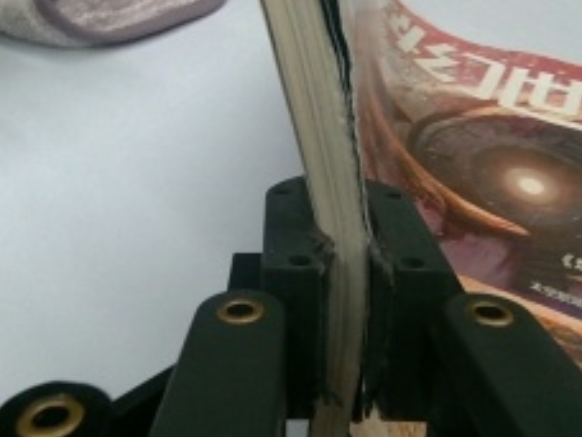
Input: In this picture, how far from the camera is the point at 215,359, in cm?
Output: 6.5 cm
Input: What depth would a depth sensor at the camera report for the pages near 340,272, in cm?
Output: 8.7 cm
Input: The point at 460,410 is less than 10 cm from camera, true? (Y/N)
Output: Y
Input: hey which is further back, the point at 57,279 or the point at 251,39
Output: the point at 251,39
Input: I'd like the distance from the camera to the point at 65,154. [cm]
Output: 21.4 cm
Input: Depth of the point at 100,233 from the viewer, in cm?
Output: 18.8 cm
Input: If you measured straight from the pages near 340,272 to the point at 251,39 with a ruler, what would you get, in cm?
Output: 22.6 cm
